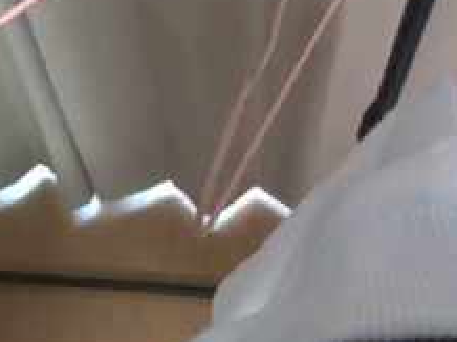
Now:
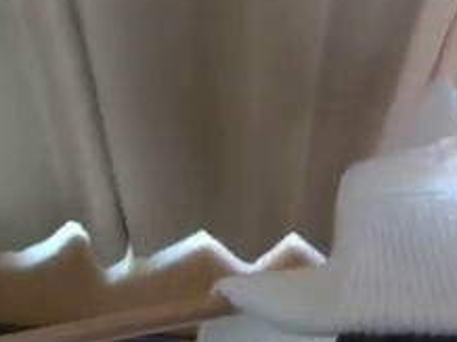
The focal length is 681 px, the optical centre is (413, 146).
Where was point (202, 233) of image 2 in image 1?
[166, 184]
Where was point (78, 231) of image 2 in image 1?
[47, 175]
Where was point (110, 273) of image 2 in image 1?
[78, 215]
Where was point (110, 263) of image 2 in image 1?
[77, 205]
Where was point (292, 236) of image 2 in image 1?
[256, 189]
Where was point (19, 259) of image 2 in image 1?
out of view
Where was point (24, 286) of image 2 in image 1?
out of view
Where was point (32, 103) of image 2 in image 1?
out of view
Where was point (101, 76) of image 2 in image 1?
[44, 33]
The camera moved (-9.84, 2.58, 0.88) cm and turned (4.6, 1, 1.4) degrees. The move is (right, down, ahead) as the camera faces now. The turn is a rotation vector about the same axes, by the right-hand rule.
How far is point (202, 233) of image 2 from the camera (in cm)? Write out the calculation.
Same point in image 1: (166, 184)
Lens distortion: small
Without the rotation = (166, 184) rotated by (-4.6, -1, -1.4) degrees = (152, 246)
Disparity in x = 152 - 202 = -50 px
Pixels from centre = 152 - 413 = -261 px
Depth = (focal length * move right - pixels from centre * move ahead) / disparity = (681 * (-9.84) - (-261) * 0.88) / (-50) = (-6701.04 - (-229.68)) / (-50) = -6471.36 / (-50) = 129.4 cm
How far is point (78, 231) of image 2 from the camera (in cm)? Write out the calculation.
Same point in image 1: (47, 175)
Lens distortion: too large to triangulate
Estimated depth: about 120.0 cm
